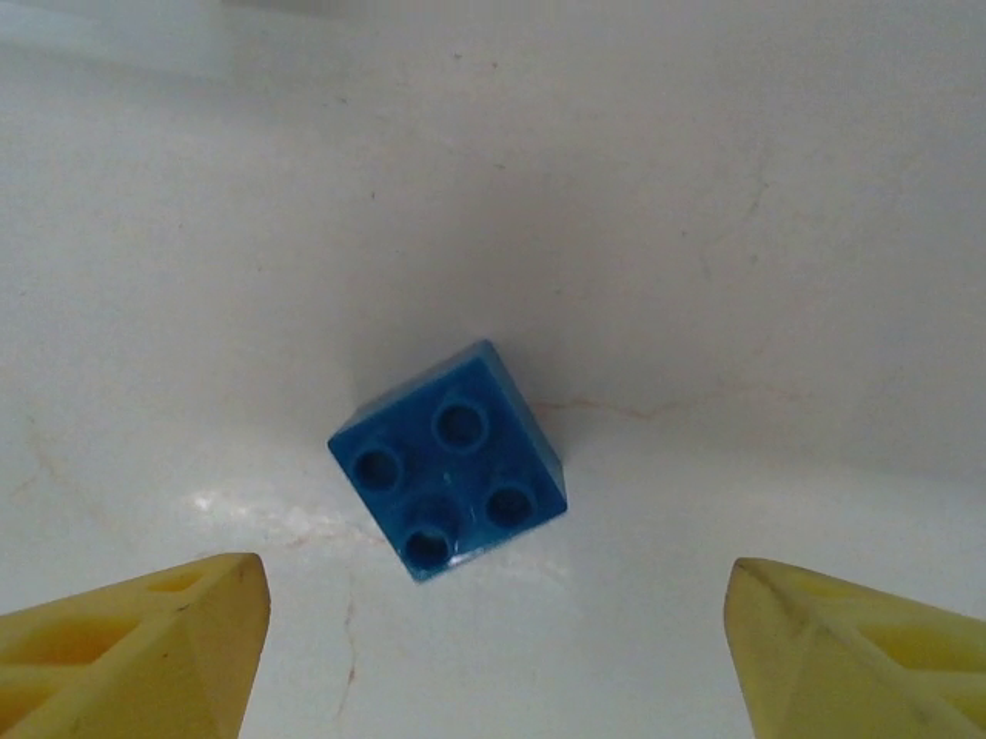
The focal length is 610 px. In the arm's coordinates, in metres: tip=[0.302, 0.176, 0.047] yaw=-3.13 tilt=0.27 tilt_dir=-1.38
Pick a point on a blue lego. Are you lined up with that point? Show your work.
Blue lego: at (453, 468)
Where the gripper would land: (501, 549)
Offset right in the image: about -0.009 m
Offset up in the image: about 0.014 m
Image right, in the arm's axes = (cos(yaw), sin(yaw)) = (cos(-3.13), sin(-3.13)) = (-1.000, -0.012)
Image up, in the arm's axes = (-sin(yaw), cos(yaw)) = (0.012, -1.000)
Move = offset right * image right + offset up * image up = -0.009 * (-1.000, -0.012) + 0.014 * (0.012, -1.000) = (0.009, -0.014) m
New position = tip + move = (0.302, 0.176) + (0.009, -0.014) = (0.311, 0.162) m
Distance to move = sqrt(0.009^2 + (-0.014)^2) = 0.017 m
Lined up (within 0.02 m)? 0.017 < 0.02, so yes
